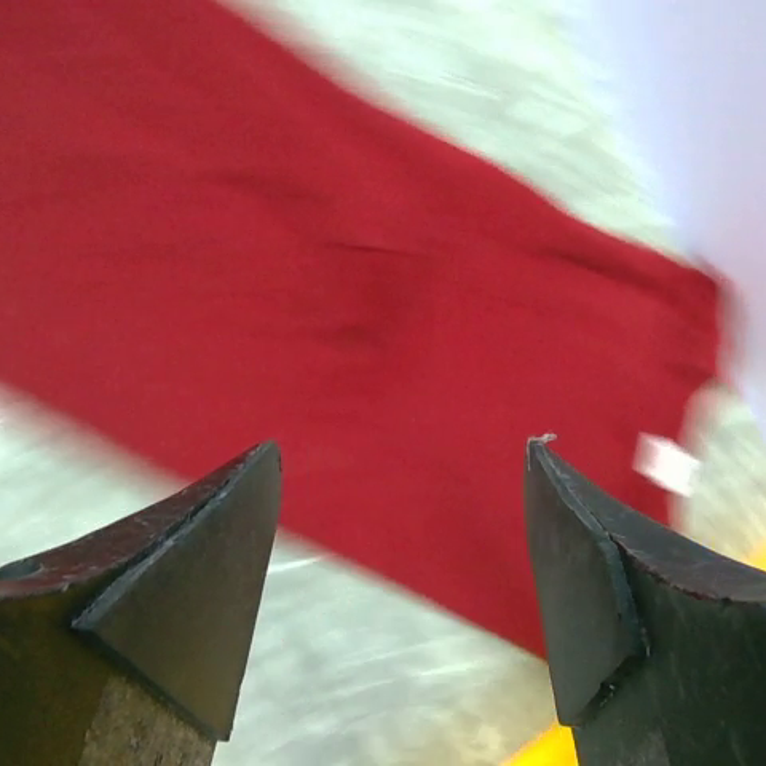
Turned upside down by a half turn, would the image show the red cloth at pixel (161, 230) in its right half?
A. yes
B. no
A. yes
Which direction, right or left, do you sweep the small white tag at pixel (666, 463) to get it closer to the gripper, as the camera sees it?
A. left
B. right
A. left
Which word, left or right, makes 'the small white tag at pixel (666, 463) is not to the ___ of the gripper' true from the camera's view?
A. left
B. right
A. left
